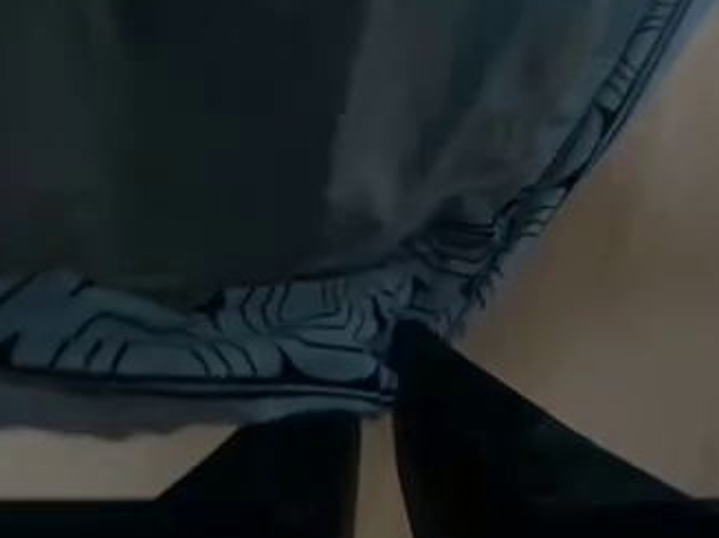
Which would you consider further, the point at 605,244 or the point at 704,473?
the point at 605,244

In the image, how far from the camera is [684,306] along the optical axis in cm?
22.8

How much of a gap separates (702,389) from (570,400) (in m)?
0.038

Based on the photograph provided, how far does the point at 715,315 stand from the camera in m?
0.226

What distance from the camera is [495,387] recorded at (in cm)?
8.6

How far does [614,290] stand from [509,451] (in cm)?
17.6

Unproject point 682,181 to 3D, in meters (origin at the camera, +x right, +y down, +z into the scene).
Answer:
(0.110, -0.030, 0.249)

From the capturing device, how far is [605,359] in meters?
0.222

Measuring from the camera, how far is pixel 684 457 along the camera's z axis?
207 mm

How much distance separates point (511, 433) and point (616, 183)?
0.198m

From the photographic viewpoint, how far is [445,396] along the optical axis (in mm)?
82

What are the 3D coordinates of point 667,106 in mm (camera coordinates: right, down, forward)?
(112, -60, 264)

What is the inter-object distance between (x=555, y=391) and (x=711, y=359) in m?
0.048

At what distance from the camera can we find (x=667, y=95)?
0.266m

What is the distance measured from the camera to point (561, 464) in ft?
0.220

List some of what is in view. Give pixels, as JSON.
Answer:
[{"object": "liner", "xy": [157, 328]}]
